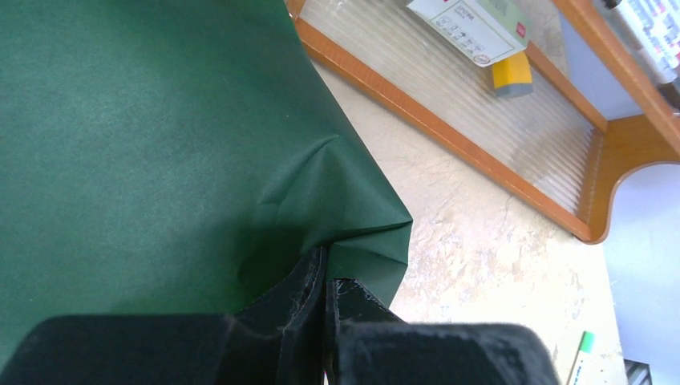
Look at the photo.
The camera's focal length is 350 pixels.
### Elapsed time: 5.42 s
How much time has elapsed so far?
So far, 5.42 s have elapsed.

### what is distance of the printed box seen at (474, 19) to the camera
About 31.4 centimeters.

### which is nearer, point (403, 94) or the small yellow block seen at (510, 74)
Point (403, 94).

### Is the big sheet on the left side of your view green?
Yes, dark green.

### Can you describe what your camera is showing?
A large dark green sheet with a folded, crumpled corner lies near my black gripper on a pale mottled surface, with a wood-edged shelf holding a printed box and a yellow item nearby.

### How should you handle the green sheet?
Gently, to avoid further creasing.

### what depth is point (544, 301) at
About 45.3 centimeters.

